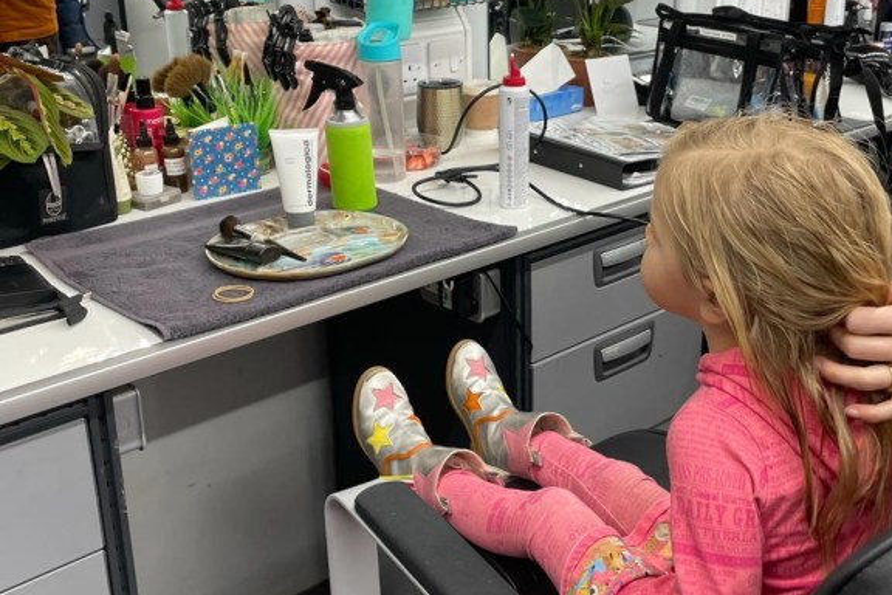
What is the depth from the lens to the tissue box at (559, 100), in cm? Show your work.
Opposite edges: (529, 107), (583, 97)
Actual size across the line of sight ≈ 11.9 cm
Apparent size = √((583 - 529)² + (107 - 97)²) = 55 px
Focal length ≈ 1080 px
Depth = focal length · actual size / apparent size = 1080 · 11.9 / 55 = 233.7 cm
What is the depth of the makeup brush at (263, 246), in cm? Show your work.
Opposite edges: (224, 217), (303, 262)
Actual size across the line of sight ≈ 13.5 cm
Apparent size = √((303 - 224)² + (262 - 217)²) = 91 px
Depth = focal length · actual size / apparent size = 1080 · 13.5 / 91 = 160.2 cm
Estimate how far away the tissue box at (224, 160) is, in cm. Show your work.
Opposite edges: (220, 121), (220, 197)
Actual size across the line of sight ≈ 12.9 cm
Apparent size = 197 - 121 = 76 px
Depth = focal length · actual size / apparent size = 1080 · 12.9 / 76 = 183.3 cm
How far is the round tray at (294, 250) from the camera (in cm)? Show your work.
Opposite edges: (205, 253), (407, 239)
Actual size across the line of sight ≈ 30.4 cm
Apparent size = √((407 - 205)² + (253 - 239)²) = 202 px
Depth = focal length · actual size / apparent size = 1080 · 30.4 / 202 = 162.5 cm
